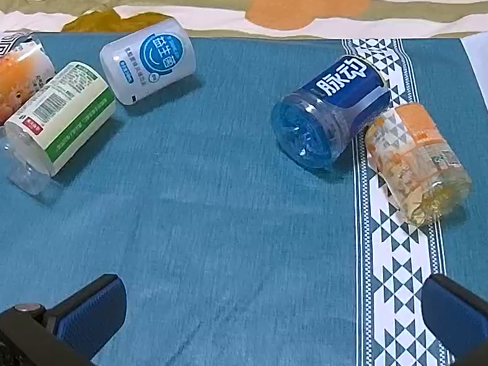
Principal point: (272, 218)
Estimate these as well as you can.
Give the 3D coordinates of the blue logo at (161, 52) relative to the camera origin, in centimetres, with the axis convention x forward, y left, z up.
37.4, 9.2, 10.2

